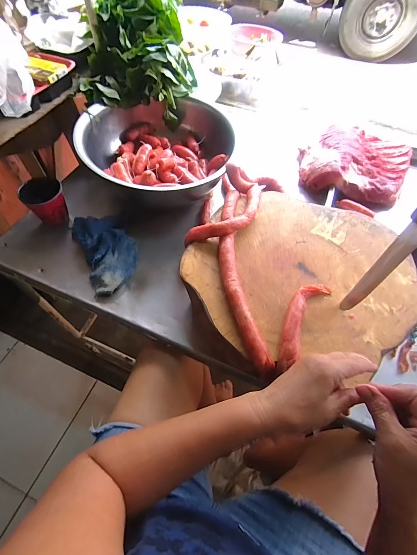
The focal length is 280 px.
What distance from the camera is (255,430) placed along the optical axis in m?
0.297

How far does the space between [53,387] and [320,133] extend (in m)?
1.284

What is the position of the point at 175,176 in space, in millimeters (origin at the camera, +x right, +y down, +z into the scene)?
(-74, -226, 626)

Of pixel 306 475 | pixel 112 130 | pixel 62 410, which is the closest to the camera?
pixel 306 475

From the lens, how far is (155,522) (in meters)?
0.271

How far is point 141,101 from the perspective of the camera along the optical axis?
0.720 meters

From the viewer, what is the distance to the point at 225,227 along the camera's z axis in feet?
1.676

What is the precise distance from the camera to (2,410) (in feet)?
3.342

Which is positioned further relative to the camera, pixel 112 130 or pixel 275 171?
pixel 275 171

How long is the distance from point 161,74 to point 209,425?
29.34 inches

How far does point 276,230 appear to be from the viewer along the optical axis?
1.839 ft

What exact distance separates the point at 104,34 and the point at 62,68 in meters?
0.145

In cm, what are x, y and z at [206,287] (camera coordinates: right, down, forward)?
(-0.3, 1.7, 48.4)

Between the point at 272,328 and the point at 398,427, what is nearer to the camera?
the point at 398,427

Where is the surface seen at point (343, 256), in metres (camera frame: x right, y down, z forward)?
(0.260, -0.041, 0.537)

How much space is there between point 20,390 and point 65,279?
74.6cm

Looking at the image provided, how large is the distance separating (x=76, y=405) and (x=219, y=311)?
2.965 feet

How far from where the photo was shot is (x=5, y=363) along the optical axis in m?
1.092

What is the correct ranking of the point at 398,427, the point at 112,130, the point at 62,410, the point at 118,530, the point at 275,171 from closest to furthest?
the point at 118,530 → the point at 398,427 → the point at 112,130 → the point at 275,171 → the point at 62,410

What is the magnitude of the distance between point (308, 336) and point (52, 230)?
0.578m

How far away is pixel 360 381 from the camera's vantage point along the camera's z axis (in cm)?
41.0

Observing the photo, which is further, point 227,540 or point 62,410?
point 62,410

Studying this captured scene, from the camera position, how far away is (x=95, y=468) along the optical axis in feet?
0.981
